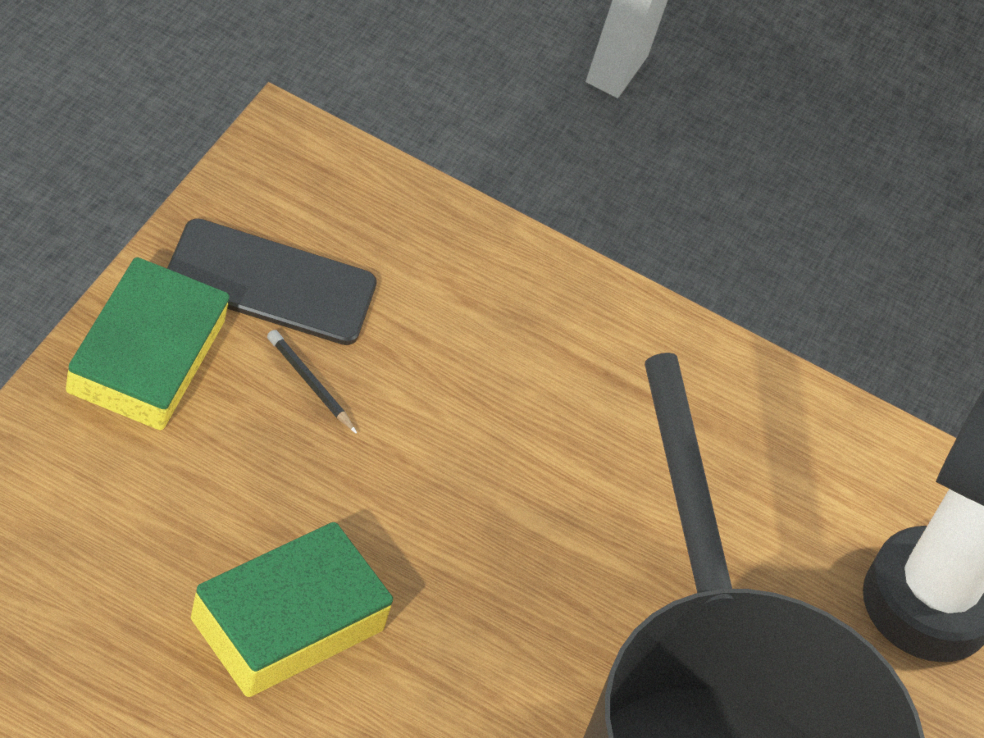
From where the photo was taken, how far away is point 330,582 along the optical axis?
1612 millimetres

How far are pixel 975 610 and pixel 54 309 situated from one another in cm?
137.9

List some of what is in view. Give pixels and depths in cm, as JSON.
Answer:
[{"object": "sponge", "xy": [147, 343], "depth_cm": 171.1}]

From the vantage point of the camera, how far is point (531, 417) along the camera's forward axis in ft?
5.831

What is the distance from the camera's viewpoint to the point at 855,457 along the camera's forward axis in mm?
1815

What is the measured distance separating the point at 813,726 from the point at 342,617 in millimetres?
316

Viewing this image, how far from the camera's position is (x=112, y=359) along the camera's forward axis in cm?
169.6

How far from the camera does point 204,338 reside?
172.4cm

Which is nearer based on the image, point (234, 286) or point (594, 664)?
point (594, 664)

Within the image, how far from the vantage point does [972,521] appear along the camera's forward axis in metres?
1.630

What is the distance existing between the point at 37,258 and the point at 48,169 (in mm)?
137

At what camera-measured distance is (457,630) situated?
165.4cm

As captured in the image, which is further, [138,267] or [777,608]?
[138,267]

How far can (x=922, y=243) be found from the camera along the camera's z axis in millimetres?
3142

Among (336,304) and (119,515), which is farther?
(336,304)

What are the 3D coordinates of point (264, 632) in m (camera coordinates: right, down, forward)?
(-0.142, 0.164, 1.579)

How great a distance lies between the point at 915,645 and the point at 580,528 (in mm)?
239

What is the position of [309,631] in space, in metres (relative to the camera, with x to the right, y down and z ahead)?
(-0.114, 0.164, 1.586)
